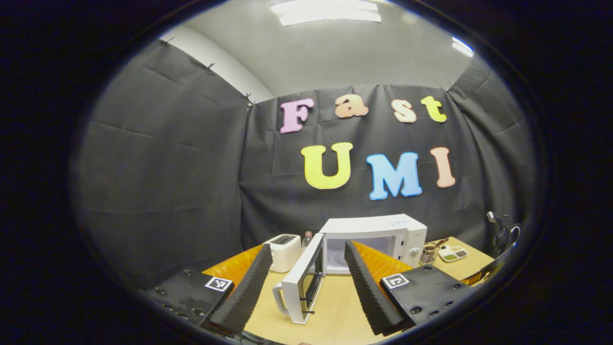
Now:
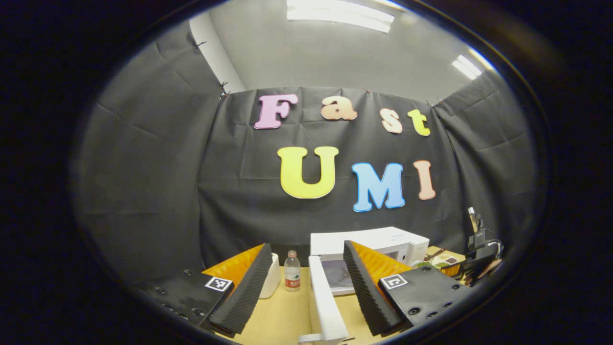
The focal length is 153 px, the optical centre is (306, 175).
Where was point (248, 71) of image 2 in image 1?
[269, 80]
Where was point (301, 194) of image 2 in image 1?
[322, 186]
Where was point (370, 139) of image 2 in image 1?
[384, 131]
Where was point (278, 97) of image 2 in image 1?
[297, 103]
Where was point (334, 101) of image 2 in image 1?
[346, 100]
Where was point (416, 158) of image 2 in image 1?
[432, 146]
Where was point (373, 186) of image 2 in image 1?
[388, 175]
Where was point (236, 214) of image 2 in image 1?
[271, 205]
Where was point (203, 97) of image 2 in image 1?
[232, 110]
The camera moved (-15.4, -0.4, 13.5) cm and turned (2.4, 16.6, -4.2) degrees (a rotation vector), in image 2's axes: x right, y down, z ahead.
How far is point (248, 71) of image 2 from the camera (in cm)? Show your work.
Same point in image 1: (269, 80)
Lens distortion: too large to triangulate
Estimated depth ≈ 186.7 cm
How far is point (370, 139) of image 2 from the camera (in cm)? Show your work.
Same point in image 1: (384, 131)
Lens distortion: too large to triangulate
Estimated depth ≈ 93.4 cm
